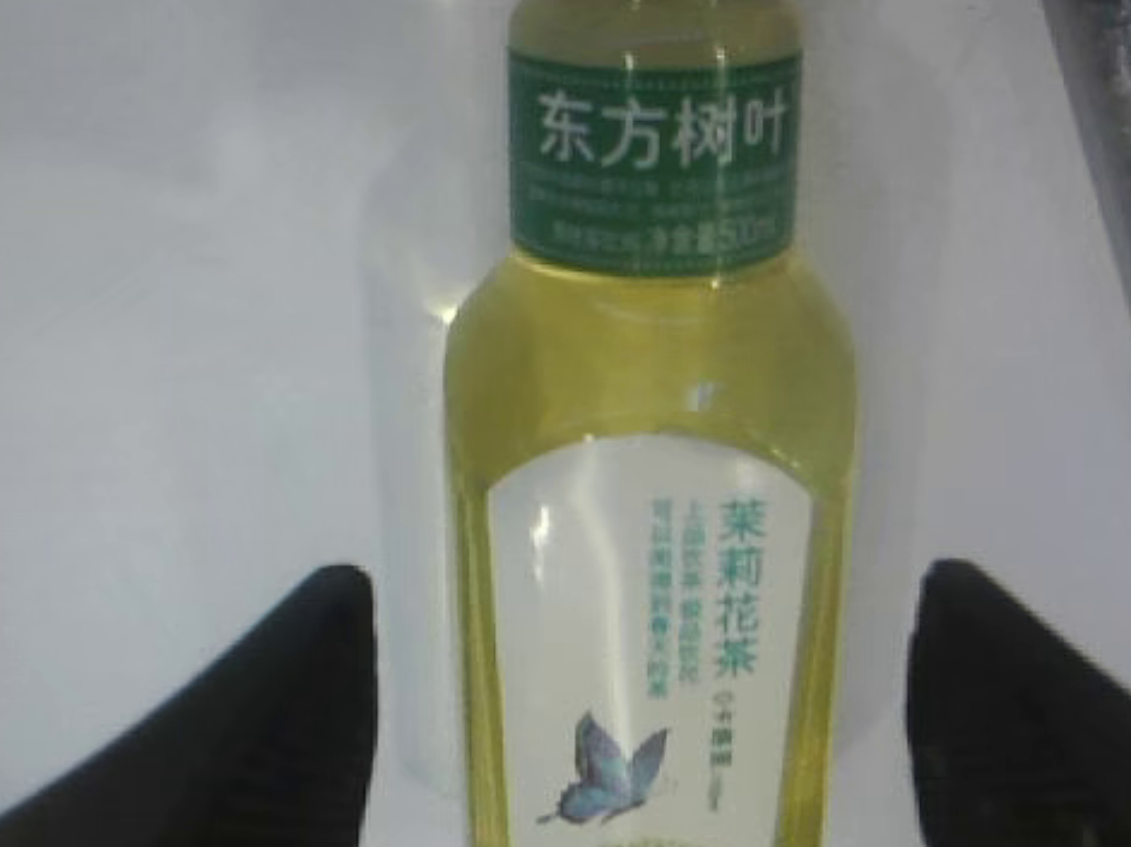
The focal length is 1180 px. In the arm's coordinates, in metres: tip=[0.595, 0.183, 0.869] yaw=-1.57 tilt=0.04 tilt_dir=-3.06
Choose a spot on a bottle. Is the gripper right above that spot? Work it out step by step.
Bottle: pixel (650, 378)
Spot straight below the gripper: (641, 461)
Offset right in the image ≈ 0.001 m
Offset up in the image ≈ 0.010 m
Image right, in the arm's axes = (cos(yaw), sin(yaw)) = (cos(-1.57), sin(-1.57)) = (0.001, -1.000)
Image up, in the arm's axes = (-sin(yaw), cos(yaw)) = (1.000, 0.001)
Move = offset right × image right + offset up × image up = 0.001 × (0.001, -1.000) + 0.010 × (1.000, 0.001) = (0.010, -0.001) m
New position = tip + move = (0.595, 0.183) + (0.010, -0.001) = (0.605, 0.182) m
Distance to move = √(0.010² + (-0.001)²) = 0.010 m
Lined up (within 0.02 m)? 0.010 < 0.02, so yes
